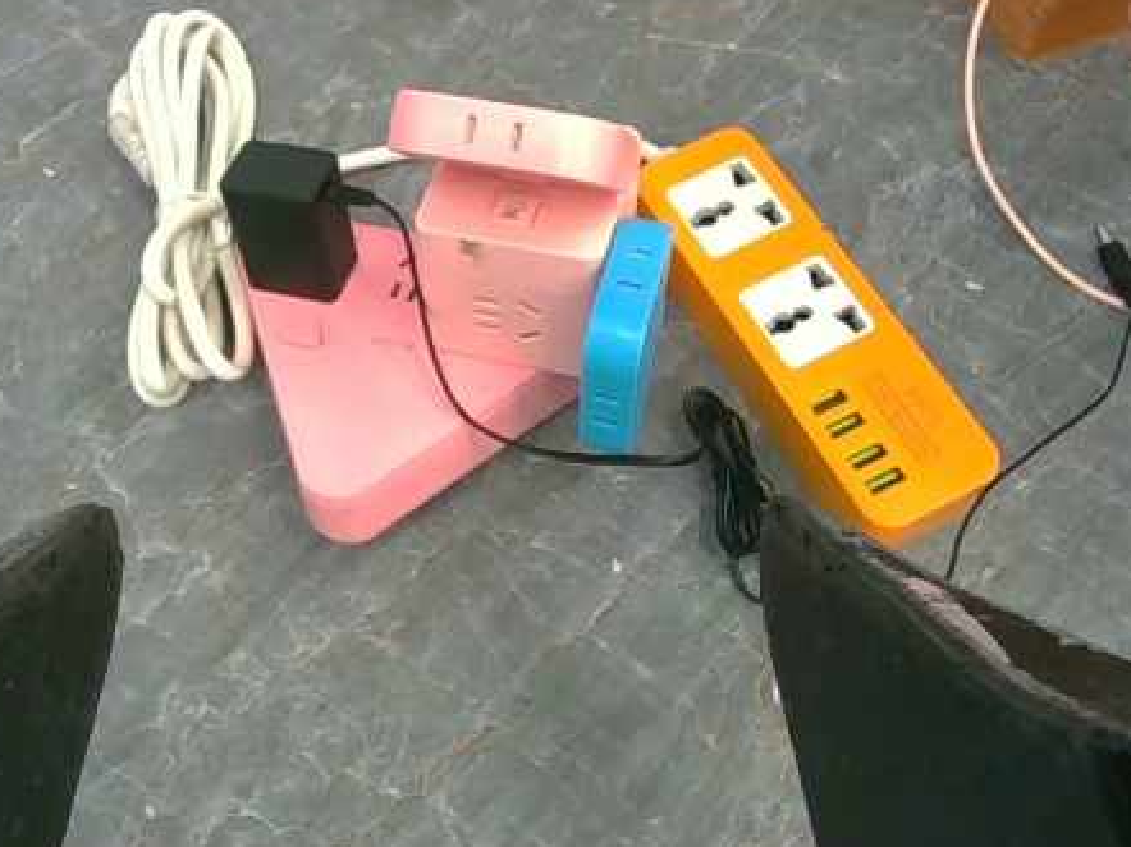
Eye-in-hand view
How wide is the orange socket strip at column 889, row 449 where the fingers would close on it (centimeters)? roughly 5.5 cm
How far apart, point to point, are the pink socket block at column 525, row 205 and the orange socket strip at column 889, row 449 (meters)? My estimate is 0.139 m.
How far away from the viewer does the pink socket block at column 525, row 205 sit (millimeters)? Somewhere near 327 mm.
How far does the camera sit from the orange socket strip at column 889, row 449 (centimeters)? Looks like 35.0 cm.
